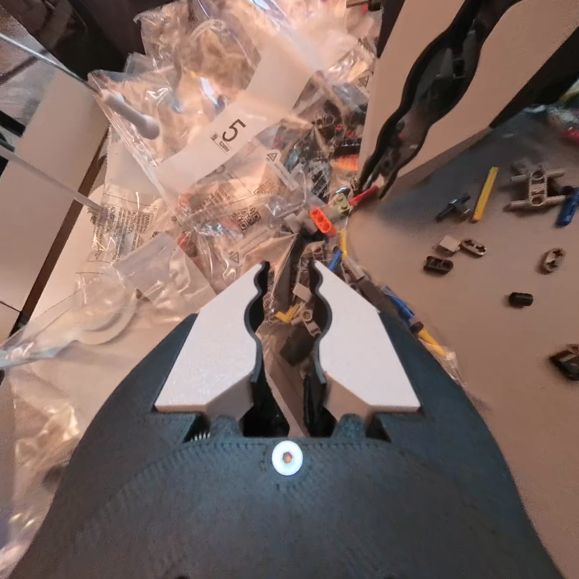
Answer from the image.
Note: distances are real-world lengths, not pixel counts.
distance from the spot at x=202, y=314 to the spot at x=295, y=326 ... 87 mm
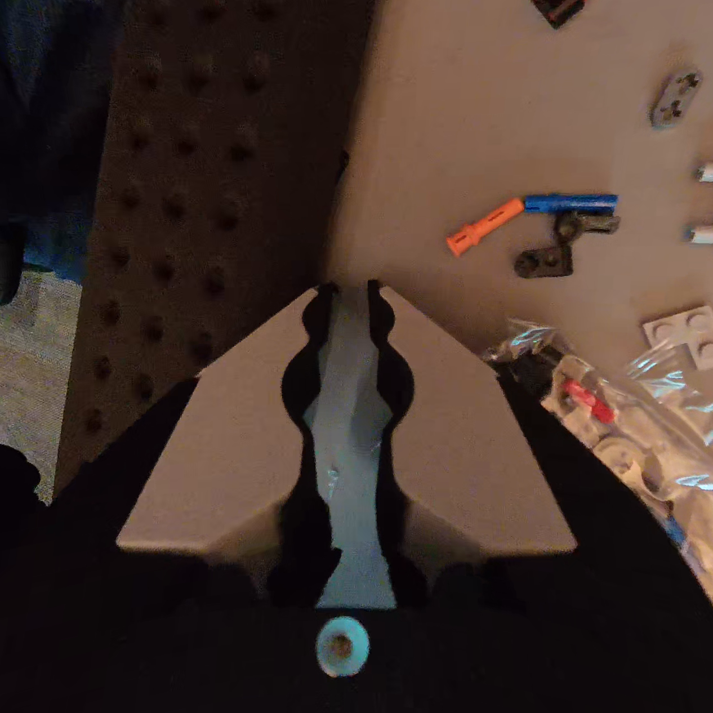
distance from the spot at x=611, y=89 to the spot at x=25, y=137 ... 287 mm
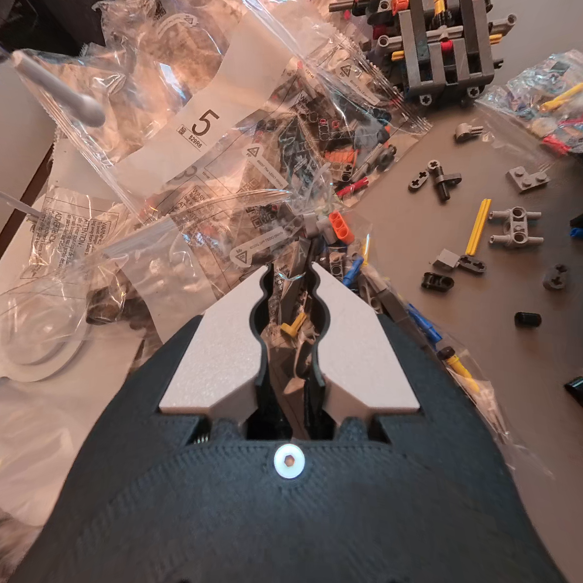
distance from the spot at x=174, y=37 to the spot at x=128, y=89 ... 62 mm
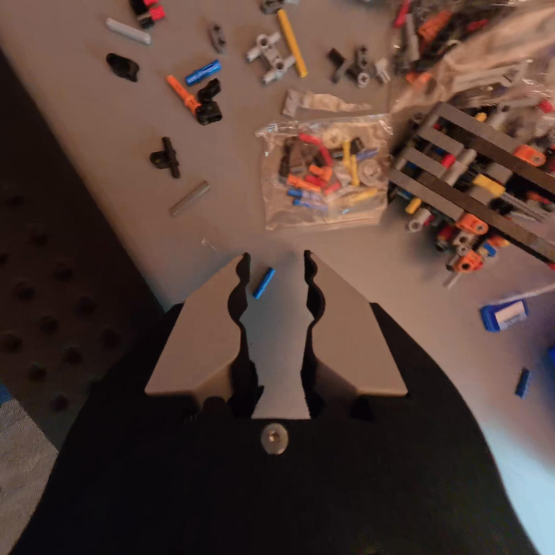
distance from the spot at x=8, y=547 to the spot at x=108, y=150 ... 1543 mm
